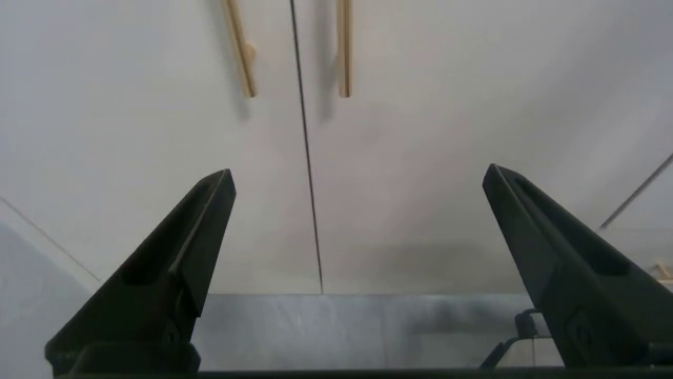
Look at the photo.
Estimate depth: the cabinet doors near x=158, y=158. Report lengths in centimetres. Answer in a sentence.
It's 37.5 cm away.

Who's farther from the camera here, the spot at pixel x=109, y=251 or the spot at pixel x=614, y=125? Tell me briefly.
The spot at pixel x=109, y=251, I'd say.

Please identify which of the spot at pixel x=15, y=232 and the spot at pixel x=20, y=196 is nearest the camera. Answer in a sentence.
Pretty sure it's the spot at pixel x=20, y=196.

